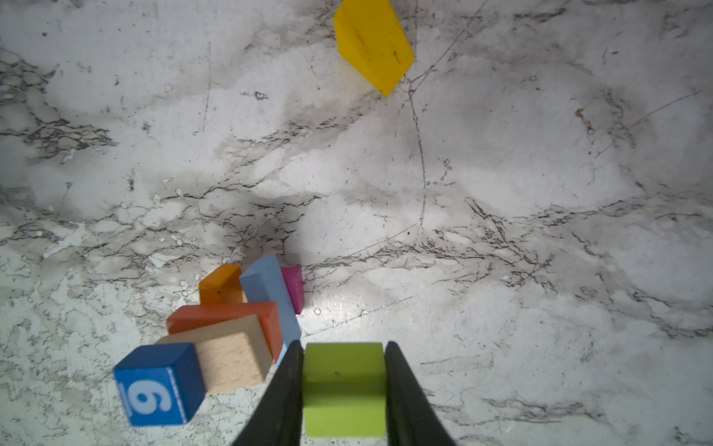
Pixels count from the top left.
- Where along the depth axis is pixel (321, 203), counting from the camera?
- About 182 mm.
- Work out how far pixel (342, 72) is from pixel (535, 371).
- About 260 mm.
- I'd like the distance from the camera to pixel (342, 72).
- About 164 mm.
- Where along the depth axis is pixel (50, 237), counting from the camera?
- About 196 mm.
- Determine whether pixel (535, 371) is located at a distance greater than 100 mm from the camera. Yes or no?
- Yes.
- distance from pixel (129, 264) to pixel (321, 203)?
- About 161 mm.
